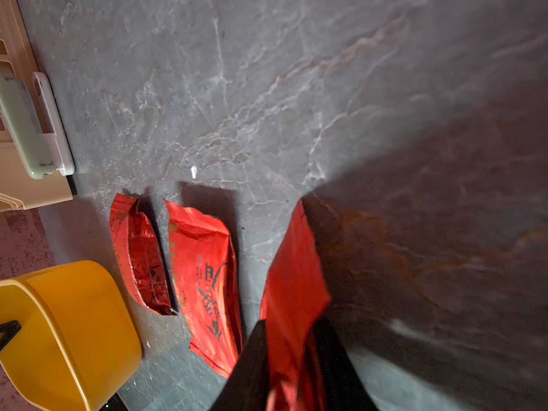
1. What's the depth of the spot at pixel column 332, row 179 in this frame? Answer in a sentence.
The spot at pixel column 332, row 179 appears at a camera distance of 82 millimeters.
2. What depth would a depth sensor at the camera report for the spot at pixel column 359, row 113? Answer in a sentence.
The range from the camera to the spot at pixel column 359, row 113 is 70 millimeters.
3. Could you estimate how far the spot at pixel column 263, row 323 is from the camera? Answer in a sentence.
The distance from the camera to the spot at pixel column 263, row 323 is 89 millimeters.
